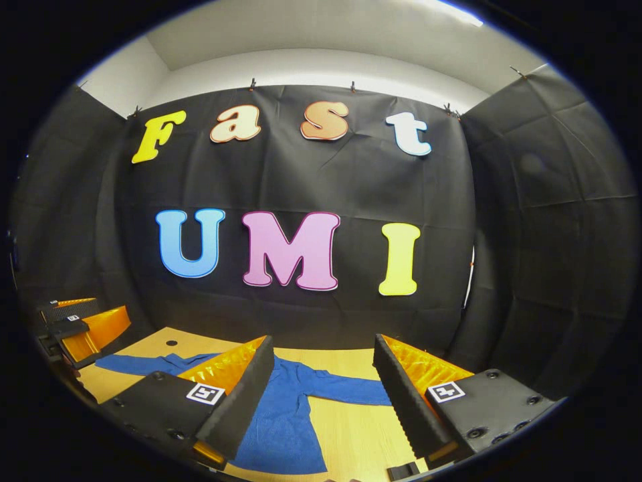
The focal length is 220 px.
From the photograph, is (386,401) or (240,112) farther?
(240,112)

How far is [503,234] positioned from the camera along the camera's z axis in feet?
2.15

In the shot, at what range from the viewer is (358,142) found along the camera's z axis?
78.0 cm

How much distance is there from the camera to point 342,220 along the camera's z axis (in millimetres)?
754

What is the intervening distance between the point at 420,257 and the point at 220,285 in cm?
79.5

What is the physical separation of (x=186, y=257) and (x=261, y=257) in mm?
326

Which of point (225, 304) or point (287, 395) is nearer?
point (287, 395)

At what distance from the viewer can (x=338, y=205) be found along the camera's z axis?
76.0 cm

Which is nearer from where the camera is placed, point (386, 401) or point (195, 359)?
point (386, 401)

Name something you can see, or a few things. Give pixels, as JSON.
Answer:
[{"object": "jacket", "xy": [284, 422]}, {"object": "wooden table", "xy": [357, 435]}]

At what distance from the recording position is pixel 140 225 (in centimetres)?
70.1

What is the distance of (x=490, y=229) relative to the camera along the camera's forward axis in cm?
72.7

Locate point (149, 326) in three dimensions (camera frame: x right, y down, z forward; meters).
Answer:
(-0.876, 0.485, 0.739)

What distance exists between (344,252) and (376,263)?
0.13m

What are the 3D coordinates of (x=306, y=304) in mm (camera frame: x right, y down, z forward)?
(-54, 268, 767)

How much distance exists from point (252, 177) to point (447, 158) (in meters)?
0.87

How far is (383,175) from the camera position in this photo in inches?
30.62

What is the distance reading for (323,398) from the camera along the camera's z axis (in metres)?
0.44
